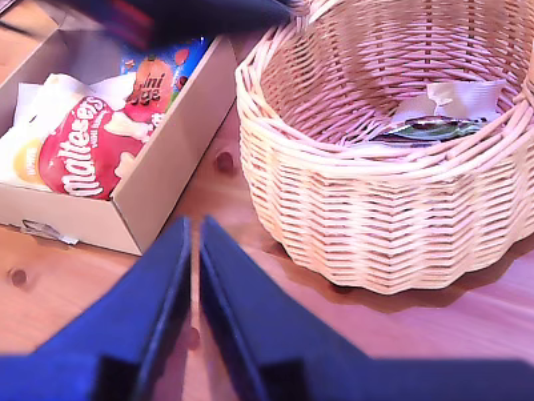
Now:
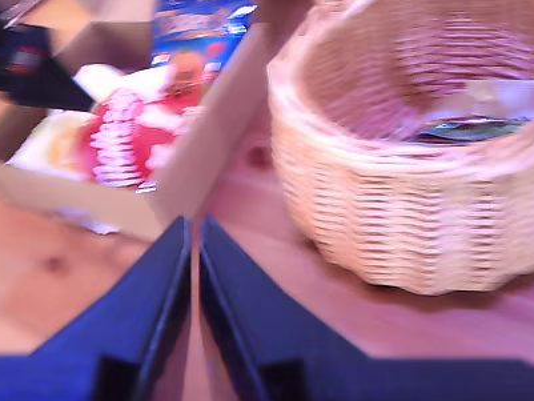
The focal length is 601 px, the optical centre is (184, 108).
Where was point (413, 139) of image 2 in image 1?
[377, 141]
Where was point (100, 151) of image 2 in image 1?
[68, 160]
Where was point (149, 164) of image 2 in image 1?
[118, 172]
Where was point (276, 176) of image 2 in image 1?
[244, 181]
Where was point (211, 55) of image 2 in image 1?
[178, 62]
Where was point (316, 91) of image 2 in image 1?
[283, 95]
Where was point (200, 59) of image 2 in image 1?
[168, 66]
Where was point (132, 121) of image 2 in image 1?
[100, 129]
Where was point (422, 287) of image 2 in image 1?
[385, 286]
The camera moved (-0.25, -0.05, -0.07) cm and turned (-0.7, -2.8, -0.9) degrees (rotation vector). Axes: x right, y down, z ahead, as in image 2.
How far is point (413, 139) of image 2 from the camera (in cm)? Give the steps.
In image 1: (377, 141)
Lens distortion: small
With the camera's turn undone = (377, 141) rotated by (0.7, 2.8, 0.9) degrees = (409, 137)
Parallax in x = 409 − 413 = -4 px, too small to triangulate
Depth by eye ≈ 44.7 cm
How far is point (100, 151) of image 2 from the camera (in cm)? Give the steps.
In image 1: (68, 160)
Lens distortion: small
With the camera's turn undone = (68, 160) rotated by (0.7, 2.8, 0.9) degrees = (98, 151)
Parallax in x = 98 − 100 = -2 px, too small to triangulate
Depth by eye ≈ 48.2 cm
